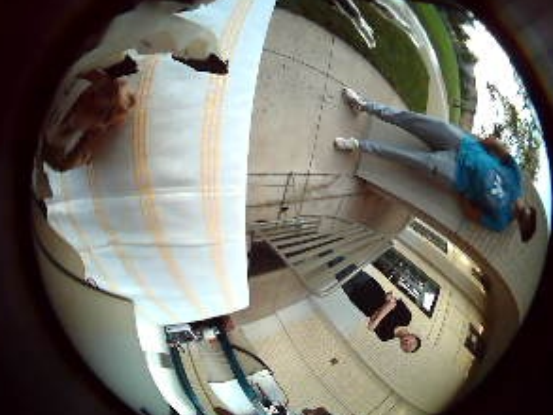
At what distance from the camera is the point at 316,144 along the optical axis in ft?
3.291

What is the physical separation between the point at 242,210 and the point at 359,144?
4.415 ft

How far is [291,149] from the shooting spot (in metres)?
0.944

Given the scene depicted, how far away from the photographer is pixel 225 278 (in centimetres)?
20.9

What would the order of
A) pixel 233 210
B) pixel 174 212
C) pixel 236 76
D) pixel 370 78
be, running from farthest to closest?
pixel 370 78, pixel 233 210, pixel 174 212, pixel 236 76

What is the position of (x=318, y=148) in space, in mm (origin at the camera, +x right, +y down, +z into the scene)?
(323, -465, 1028)

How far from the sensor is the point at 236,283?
0.748 ft

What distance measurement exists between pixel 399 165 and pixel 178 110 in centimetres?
148.5

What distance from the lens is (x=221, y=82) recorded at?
89mm

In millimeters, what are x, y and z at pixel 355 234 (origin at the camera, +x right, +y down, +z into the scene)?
(321, 116, 525)

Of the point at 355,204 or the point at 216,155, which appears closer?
the point at 216,155

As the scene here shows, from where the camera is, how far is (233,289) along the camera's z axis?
0.761ft

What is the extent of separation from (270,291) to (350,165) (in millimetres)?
1933

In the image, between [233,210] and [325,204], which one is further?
[325,204]

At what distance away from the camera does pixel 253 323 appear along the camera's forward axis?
2384 millimetres

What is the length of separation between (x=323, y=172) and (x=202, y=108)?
121.1 centimetres

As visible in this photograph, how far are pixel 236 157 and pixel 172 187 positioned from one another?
6.8 centimetres

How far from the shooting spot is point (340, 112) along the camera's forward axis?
933 millimetres

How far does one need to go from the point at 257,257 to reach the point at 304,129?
867 mm

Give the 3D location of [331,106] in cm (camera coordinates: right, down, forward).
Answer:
(40.8, -77.0, 87.6)

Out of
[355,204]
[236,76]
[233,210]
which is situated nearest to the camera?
[236,76]

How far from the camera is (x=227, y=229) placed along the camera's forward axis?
0.167 meters
